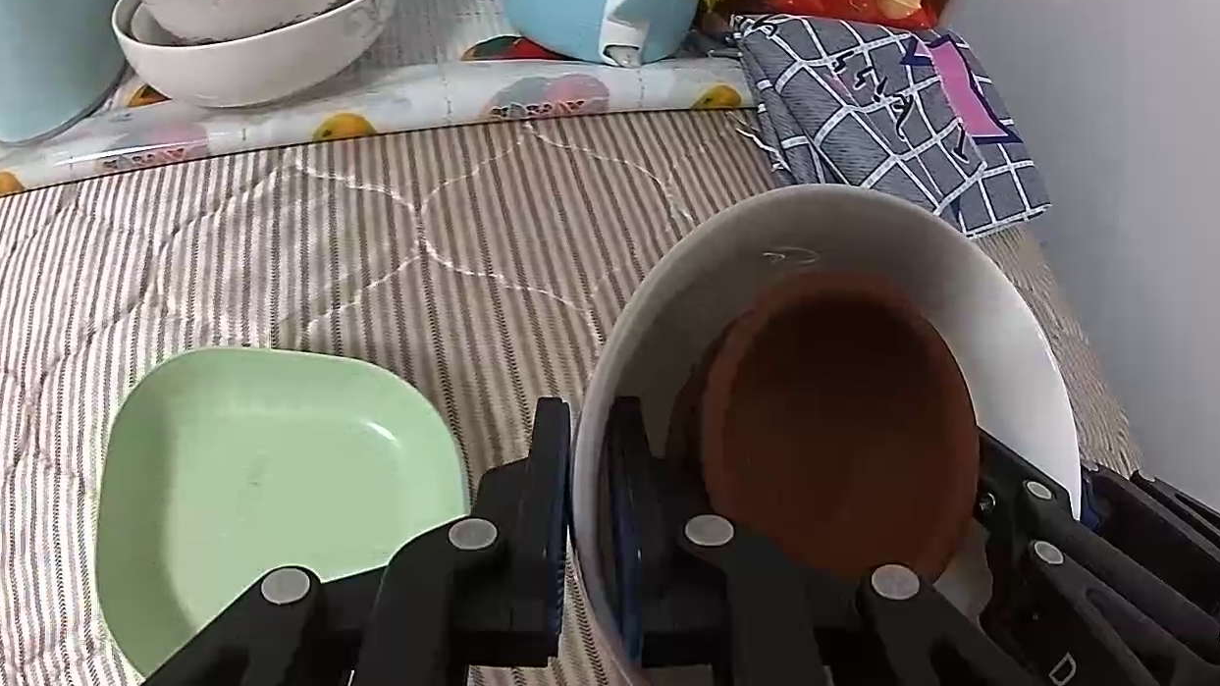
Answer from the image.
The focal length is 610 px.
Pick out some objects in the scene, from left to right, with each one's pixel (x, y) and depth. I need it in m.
- green square plate: [224, 468]; 0.204 m
- brown cup: [837, 427]; 0.119 m
- gray checkered cloth: [916, 117]; 0.405 m

